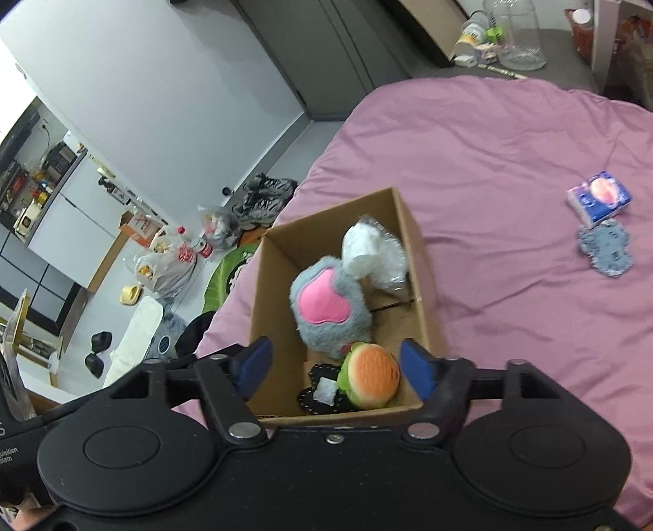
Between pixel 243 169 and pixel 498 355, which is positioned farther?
pixel 243 169

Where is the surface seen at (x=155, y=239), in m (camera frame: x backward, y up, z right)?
(-1.318, 0.141, -0.891)

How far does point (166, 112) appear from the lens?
3.374 ft

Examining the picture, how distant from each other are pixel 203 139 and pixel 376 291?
1.248m

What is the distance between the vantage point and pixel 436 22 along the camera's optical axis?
56.5 cm

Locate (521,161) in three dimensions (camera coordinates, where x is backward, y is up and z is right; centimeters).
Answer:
(-33.0, 14.1, 24.6)

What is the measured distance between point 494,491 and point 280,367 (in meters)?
0.271

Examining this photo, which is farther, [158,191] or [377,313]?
[158,191]

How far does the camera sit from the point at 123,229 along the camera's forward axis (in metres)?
1.505

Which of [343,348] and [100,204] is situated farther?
[100,204]

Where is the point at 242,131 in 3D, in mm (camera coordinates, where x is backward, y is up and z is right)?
(-1345, 675, -455)

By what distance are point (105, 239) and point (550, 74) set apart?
8.955ft

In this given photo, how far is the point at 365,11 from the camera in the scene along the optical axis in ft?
1.644

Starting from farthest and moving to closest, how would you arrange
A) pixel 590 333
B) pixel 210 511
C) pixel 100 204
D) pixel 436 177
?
1. pixel 100 204
2. pixel 436 177
3. pixel 590 333
4. pixel 210 511

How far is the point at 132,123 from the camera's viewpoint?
0.936 m

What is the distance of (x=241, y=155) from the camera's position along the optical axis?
1.385 metres

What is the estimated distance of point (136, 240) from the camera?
1582mm

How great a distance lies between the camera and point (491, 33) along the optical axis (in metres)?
0.536

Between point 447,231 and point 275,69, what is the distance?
149.0cm

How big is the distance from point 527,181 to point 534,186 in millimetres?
12

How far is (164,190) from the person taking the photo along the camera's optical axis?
1153mm

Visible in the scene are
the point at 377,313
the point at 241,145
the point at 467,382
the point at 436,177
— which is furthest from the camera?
the point at 241,145

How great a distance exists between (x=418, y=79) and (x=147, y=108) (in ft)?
3.543
